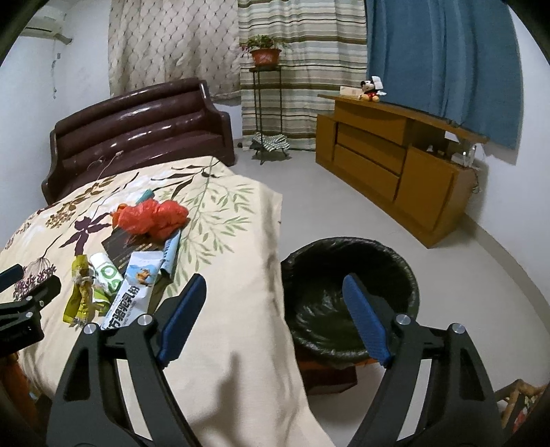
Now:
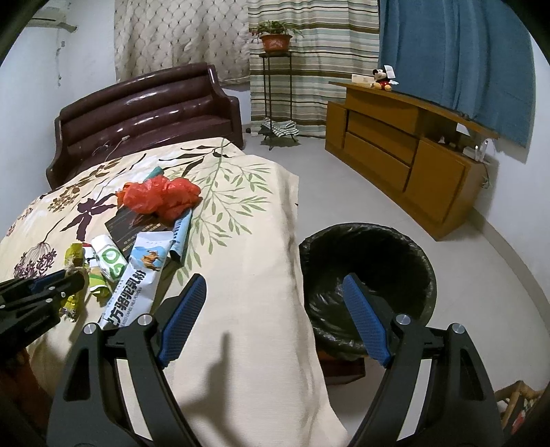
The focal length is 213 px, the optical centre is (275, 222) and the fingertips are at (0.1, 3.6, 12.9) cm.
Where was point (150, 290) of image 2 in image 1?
[143, 303]
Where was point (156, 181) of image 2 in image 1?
[147, 204]
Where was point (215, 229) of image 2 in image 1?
[201, 248]
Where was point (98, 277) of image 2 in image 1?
[97, 291]
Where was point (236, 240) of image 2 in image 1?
[219, 258]
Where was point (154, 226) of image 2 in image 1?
[146, 246]
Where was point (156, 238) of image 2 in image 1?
[148, 257]
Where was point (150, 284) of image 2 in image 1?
[143, 298]
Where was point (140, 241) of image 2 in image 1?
[134, 260]
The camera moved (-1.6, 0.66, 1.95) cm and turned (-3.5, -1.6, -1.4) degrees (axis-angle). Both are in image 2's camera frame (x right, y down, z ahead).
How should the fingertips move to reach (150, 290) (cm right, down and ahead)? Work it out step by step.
In image 1: (143, 303)
Lens distortion: too large to triangulate
Estimated depth ≈ 14.2 cm
Right of the camera ≈ -9.9 cm
Down from the camera ≈ 5.4 cm
From the fingertips = (right, down, depth) - fingertips = (-9.9, 5.4, 14.2) - (0.1, 3.6, 12.9) = (-10.0, 1.8, 1.3) cm
Between the fingers? no
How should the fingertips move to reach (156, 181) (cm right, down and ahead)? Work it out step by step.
In image 1: (147, 204)
Lens distortion: too large to triangulate
Estimated depth ≈ 20.2 cm
Right of the camera ≈ -12.9 cm
Down from the camera ≈ -4.5 cm
From the fingertips = (right, down, depth) - fingertips = (-12.9, -4.5, 20.2) - (0.1, 3.6, 12.9) = (-13.0, -8.1, 7.3) cm
Between the fingers? no
